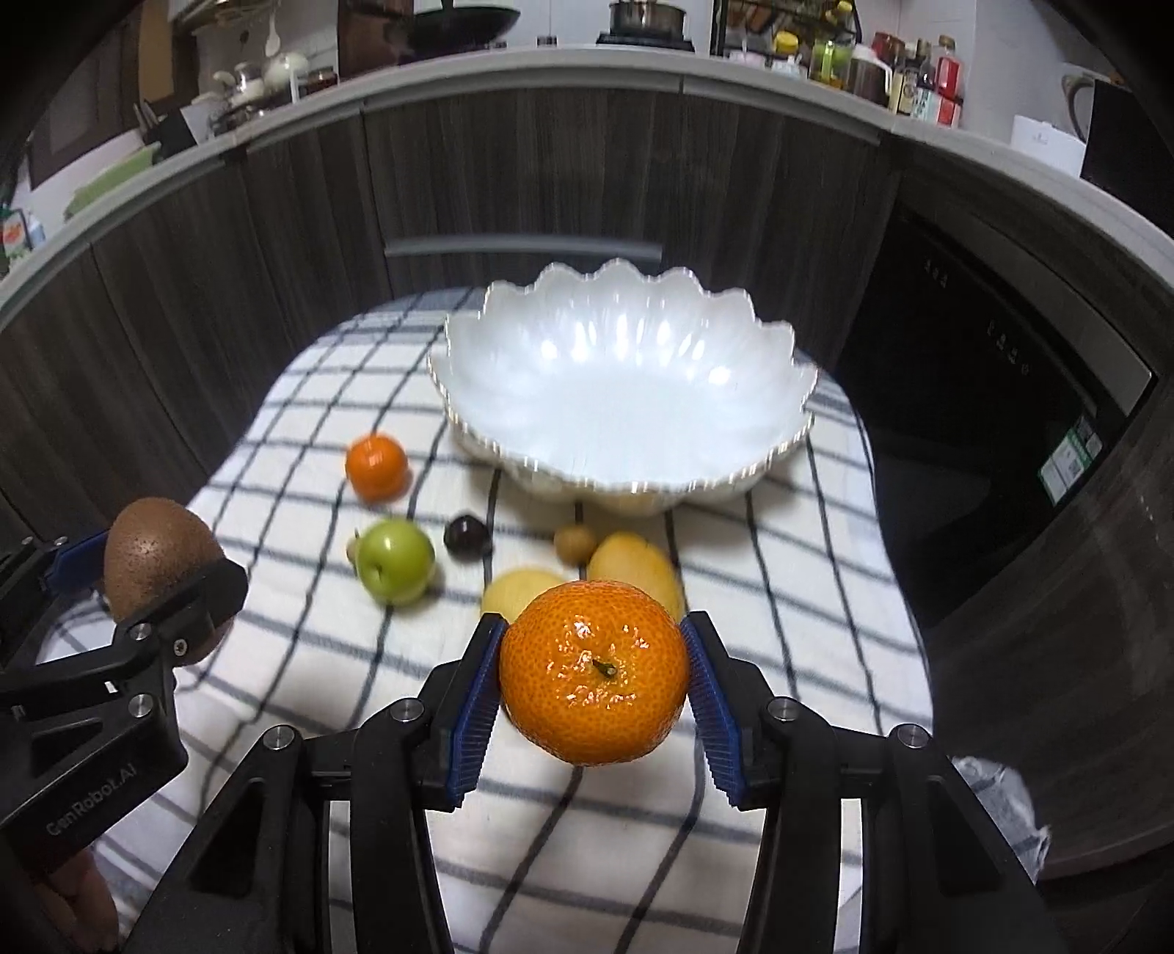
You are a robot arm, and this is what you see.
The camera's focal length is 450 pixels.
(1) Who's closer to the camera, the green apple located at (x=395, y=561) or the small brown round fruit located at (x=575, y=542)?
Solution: The green apple.
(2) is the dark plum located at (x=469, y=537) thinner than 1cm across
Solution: No.
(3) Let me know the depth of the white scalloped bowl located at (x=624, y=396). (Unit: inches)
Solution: 14.6in.
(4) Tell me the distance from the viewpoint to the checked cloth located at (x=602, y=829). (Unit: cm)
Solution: 18.1cm.
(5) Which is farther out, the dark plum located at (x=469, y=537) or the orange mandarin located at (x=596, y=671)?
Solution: The dark plum.
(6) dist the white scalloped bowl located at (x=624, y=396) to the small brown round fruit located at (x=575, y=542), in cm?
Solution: 15.8cm.
